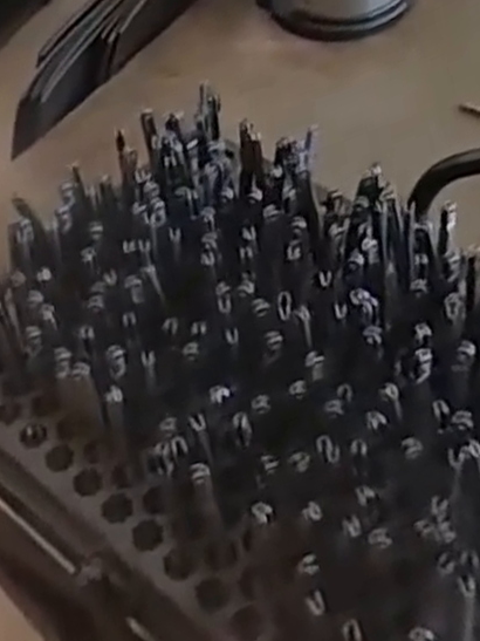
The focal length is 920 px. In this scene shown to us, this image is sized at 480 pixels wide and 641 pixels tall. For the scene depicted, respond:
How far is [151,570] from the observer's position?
0.826ft

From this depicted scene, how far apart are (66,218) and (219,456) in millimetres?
86

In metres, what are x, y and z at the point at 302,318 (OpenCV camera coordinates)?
(0.017, -0.001, 0.247)

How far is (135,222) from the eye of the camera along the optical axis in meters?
0.273

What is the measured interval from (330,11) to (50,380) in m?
0.278

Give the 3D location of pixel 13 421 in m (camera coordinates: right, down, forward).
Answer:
(-0.068, 0.030, 0.280)

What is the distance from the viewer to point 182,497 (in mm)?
263

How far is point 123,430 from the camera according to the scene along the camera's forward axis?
0.275 m

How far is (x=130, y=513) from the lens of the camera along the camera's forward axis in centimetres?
26.1

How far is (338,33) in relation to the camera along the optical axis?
1.579 feet

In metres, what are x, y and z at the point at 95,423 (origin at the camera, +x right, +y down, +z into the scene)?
(-0.043, 0.030, 0.277)

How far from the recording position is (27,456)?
27.3cm

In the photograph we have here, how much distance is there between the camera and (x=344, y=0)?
1.525 feet

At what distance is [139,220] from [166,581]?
100mm

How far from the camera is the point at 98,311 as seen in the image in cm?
26.1
